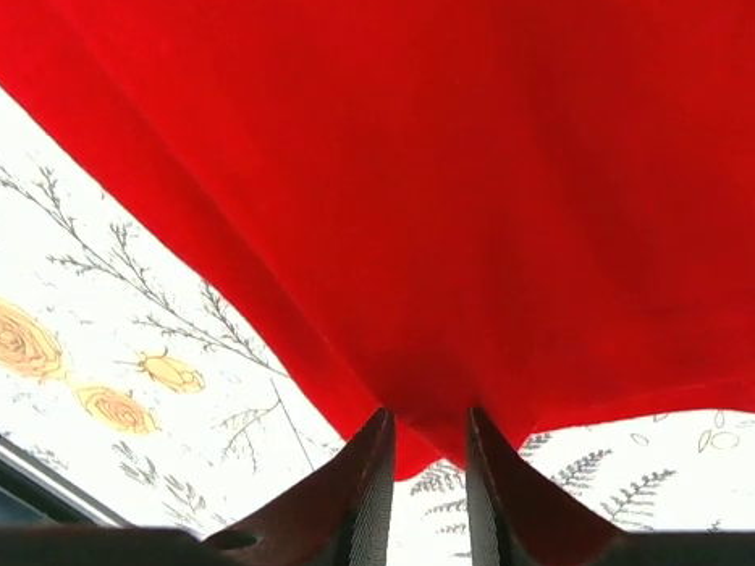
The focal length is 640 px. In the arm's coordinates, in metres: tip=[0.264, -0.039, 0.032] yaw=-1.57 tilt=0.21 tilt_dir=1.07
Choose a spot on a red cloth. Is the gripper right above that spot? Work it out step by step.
Red cloth: pixel (553, 185)
Going straight down, the gripper lands at: (438, 378)
Error right in the picture ~ 0.021 m
Error up in the picture ~ 0.054 m
Picture right, in the arm's axes = (cos(yaw), sin(yaw)) = (cos(-1.57), sin(-1.57)) = (0.001, -1.000)
Picture up, in the arm's axes = (-sin(yaw), cos(yaw)) = (1.000, 0.001)
Move = error right * picture right + error up * picture up = 0.021 * (0.001, -1.000) + 0.054 * (1.000, 0.001) = (0.054, -0.021) m
Target = tip + move = (0.264, -0.039) + (0.054, -0.021) = (0.318, -0.060) m
Length of the move = sqrt(0.054**2 + (-0.021)**2) = 0.058 m
Lined up (within 0.02 m)? 0.058 >= 0.02, so no
